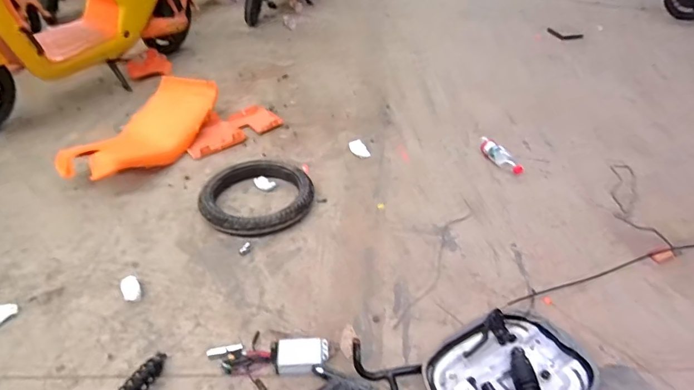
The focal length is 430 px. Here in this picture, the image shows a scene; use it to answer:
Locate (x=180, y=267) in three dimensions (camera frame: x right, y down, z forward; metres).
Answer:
(-0.467, 0.203, 1.214)

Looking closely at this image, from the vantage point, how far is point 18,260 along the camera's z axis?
3.975 feet

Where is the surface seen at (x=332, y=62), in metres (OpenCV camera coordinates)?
(-0.086, -0.772, 2.522)

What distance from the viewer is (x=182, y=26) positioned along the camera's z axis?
8.059ft

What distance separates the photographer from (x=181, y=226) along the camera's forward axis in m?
1.35

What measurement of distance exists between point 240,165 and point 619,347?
1.20 m

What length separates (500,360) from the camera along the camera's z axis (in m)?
0.95

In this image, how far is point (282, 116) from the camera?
6.374 feet

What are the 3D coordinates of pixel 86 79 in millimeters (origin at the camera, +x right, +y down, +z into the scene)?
(-1233, -547, 2054)

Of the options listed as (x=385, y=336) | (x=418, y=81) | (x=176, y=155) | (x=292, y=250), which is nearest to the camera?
(x=385, y=336)

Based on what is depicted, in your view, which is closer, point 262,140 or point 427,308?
point 427,308

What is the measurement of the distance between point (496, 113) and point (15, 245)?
1.85 meters

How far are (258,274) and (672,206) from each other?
137.7cm

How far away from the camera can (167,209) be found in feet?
4.66

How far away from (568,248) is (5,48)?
7.050 ft

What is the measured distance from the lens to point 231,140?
1.71m

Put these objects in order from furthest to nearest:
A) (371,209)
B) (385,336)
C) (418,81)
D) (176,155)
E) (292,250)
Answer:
1. (418,81)
2. (176,155)
3. (371,209)
4. (292,250)
5. (385,336)

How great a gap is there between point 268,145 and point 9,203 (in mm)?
880

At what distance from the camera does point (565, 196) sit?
1497 mm

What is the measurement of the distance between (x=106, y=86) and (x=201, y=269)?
1.39 meters

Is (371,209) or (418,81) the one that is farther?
(418,81)

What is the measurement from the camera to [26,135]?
1.84 m
